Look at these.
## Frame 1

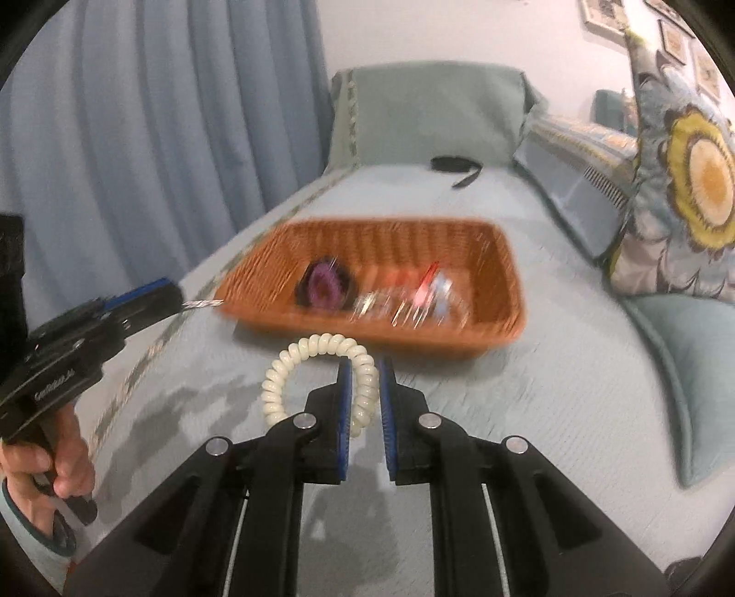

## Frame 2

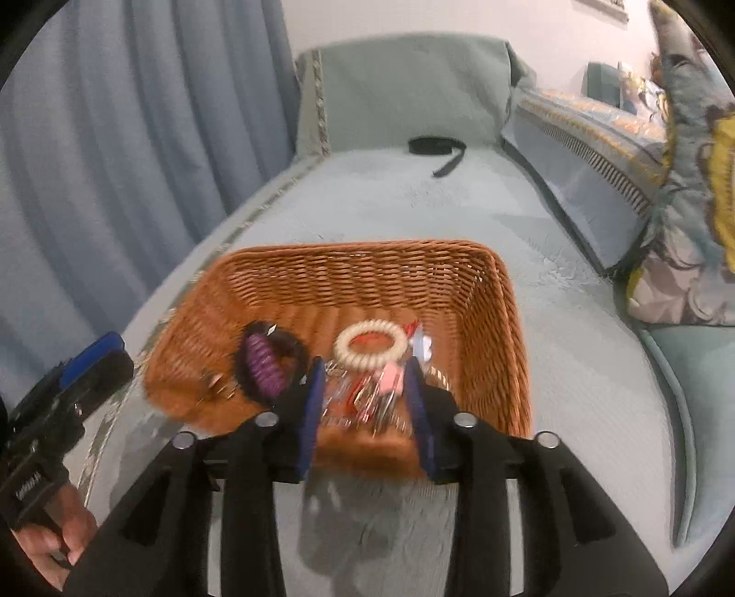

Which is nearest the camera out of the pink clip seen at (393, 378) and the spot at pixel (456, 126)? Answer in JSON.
{"value": "pink clip seen at (393, 378)"}

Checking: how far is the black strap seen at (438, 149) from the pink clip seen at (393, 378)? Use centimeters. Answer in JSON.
{"value_cm": 79.5}

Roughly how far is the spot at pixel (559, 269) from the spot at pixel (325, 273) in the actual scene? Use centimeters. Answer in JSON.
{"value_cm": 29.8}

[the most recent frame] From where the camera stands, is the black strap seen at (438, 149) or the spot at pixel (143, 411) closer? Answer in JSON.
{"value": "spot at pixel (143, 411)"}

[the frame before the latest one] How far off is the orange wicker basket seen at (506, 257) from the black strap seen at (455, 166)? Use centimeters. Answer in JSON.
{"value_cm": 77.0}

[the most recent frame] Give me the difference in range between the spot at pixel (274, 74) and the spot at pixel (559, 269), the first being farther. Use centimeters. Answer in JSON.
{"value_cm": 48.9}

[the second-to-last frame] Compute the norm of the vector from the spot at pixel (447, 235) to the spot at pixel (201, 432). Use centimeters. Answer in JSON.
{"value_cm": 34.5}

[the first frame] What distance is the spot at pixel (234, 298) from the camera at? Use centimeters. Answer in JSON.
{"value_cm": 28.2}

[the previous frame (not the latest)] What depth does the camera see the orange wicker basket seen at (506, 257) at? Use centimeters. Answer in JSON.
{"value_cm": 25.1}

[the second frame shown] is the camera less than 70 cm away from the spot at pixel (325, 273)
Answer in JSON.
{"value": true}

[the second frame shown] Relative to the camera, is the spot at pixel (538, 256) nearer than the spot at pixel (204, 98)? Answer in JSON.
{"value": true}

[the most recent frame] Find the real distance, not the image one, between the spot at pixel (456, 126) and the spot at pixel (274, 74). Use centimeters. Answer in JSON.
{"value_cm": 72.2}

